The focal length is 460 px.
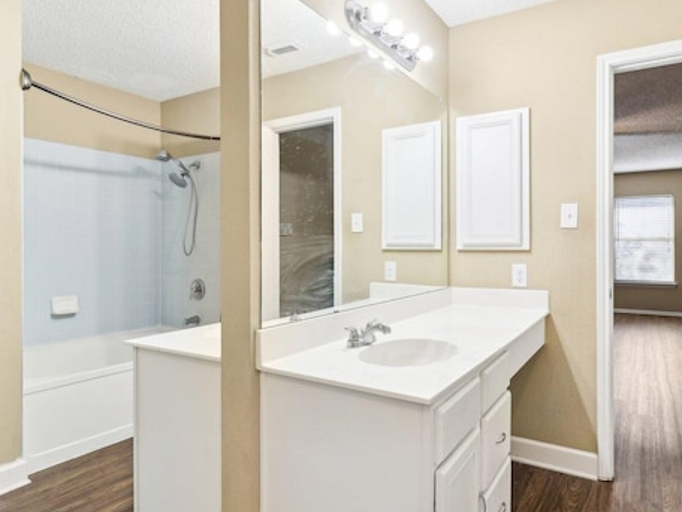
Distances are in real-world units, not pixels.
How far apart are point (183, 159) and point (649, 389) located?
4.14 metres

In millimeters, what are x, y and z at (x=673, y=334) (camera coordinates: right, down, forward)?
(4244, 999, 5565)

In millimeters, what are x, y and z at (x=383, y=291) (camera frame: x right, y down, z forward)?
(205, 163, 2144)

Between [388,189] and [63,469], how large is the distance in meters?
2.23

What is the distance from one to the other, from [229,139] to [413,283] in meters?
1.22

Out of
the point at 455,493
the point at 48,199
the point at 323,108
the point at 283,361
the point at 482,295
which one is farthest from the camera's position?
the point at 48,199

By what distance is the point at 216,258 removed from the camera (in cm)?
363

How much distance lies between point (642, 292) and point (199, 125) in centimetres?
715

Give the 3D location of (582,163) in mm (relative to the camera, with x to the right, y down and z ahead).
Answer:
(1209, -460, 2212)

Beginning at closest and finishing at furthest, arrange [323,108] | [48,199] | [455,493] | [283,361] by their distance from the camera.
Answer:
[455,493]
[283,361]
[323,108]
[48,199]

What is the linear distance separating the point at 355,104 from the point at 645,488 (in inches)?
87.9

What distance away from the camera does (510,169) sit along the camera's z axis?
240cm

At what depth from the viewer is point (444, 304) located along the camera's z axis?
2544mm

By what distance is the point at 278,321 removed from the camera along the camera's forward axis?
1.55 meters

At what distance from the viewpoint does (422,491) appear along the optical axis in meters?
1.14

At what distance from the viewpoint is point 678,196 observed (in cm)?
680

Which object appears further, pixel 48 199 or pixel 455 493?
pixel 48 199

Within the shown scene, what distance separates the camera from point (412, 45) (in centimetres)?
216

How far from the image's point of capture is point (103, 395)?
114 inches

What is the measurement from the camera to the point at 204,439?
159 centimetres

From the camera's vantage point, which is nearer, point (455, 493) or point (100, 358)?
point (455, 493)

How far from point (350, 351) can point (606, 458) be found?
60.1 inches

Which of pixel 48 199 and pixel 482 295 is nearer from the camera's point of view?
pixel 482 295
